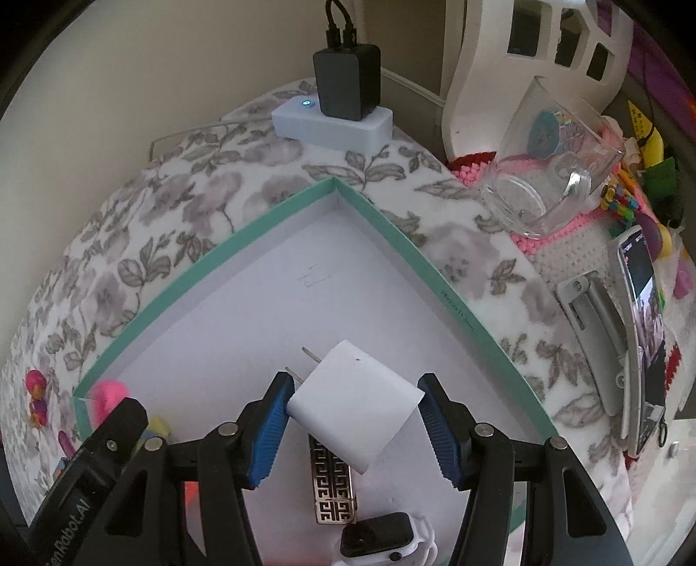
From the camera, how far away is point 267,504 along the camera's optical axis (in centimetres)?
12.3

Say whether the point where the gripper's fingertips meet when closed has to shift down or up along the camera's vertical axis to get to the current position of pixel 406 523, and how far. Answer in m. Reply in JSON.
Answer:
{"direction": "down", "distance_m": 0.074}

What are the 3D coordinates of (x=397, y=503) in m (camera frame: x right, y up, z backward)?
(0.025, -0.110, -0.119)

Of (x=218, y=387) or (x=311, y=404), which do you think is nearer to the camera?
(x=311, y=404)

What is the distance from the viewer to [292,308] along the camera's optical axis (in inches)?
6.47

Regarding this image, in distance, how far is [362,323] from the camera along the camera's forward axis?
157 mm

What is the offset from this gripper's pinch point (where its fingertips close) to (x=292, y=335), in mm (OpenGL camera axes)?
(-37, 19, -29)

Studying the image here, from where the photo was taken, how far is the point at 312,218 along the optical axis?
0.180m

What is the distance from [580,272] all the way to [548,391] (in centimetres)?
11.7

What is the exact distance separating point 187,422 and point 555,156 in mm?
297

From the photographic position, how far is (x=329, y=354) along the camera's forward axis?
110 mm

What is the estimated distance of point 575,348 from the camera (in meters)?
0.139

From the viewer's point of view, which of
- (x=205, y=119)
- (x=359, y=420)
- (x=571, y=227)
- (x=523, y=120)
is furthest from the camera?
(x=205, y=119)

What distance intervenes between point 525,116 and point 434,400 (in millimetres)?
184

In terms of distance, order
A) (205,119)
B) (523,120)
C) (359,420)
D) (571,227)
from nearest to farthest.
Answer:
(359,420), (523,120), (571,227), (205,119)

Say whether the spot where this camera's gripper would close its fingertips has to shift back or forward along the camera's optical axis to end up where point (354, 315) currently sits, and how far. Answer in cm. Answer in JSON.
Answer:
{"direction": "forward", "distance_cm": 3.0}

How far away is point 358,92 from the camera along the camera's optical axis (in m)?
0.158

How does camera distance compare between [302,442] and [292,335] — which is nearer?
[302,442]

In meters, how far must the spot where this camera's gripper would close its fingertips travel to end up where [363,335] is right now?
0.033

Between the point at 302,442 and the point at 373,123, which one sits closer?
the point at 302,442

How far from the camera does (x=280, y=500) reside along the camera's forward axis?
0.407ft

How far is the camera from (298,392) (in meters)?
0.103

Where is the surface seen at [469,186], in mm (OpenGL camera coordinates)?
(99, 102, -196)

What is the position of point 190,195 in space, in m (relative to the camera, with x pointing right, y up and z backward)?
(-0.163, 0.112, -0.218)

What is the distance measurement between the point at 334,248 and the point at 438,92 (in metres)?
0.245

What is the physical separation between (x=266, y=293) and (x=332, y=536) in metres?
0.159

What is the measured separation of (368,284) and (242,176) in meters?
0.166
